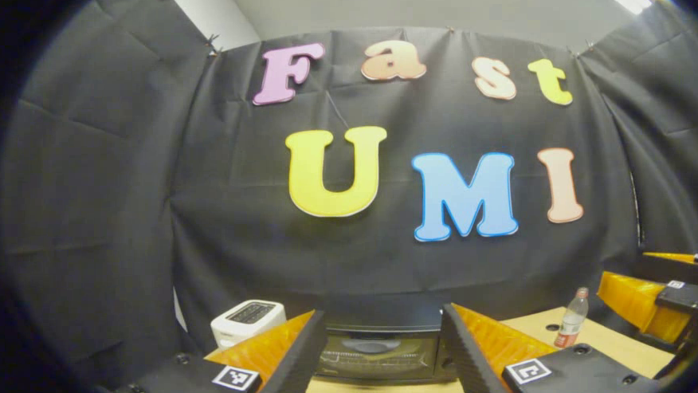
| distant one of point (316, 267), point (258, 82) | Point (258, 82). |
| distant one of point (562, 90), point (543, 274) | Point (562, 90). |
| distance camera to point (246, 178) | 867 millimeters. |
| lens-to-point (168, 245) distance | 756 millimeters. |
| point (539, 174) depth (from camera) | 737 millimeters. |
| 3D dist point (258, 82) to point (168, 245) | 878 millimeters. |
